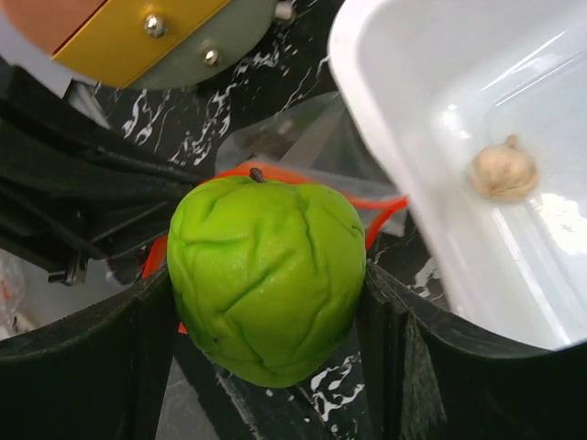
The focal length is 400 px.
Please tell me the depth of the point at (552, 156) as seen from the camera.
A: 50.6 cm
B: 30.7 cm
Answer: B
Is the point at (365, 333) in excess of 20 cm from the lens?
A: Yes
B: No
Answer: B
Find the depth of the point at (583, 104).
A: 16.4 cm
B: 54.2 cm
C: 29.8 cm
Answer: C
what is distance of the point at (65, 38) to the camera
A: 76.0 cm
B: 157.0 cm
C: 36.8 cm
Answer: C
Of the point at (51, 128) and the point at (265, 336), which lies nearer to the camera?
A: the point at (265, 336)
B: the point at (51, 128)
Answer: A
From this vantage point, how far off is the point at (374, 312)?
A: 7.4 cm
B: 11.3 cm
Answer: B
Work out how far the point at (552, 156) is from the point at (265, 336).
A: 44.1 cm
B: 96.0 cm
C: 65.1 cm
D: 29.9 cm
Answer: D
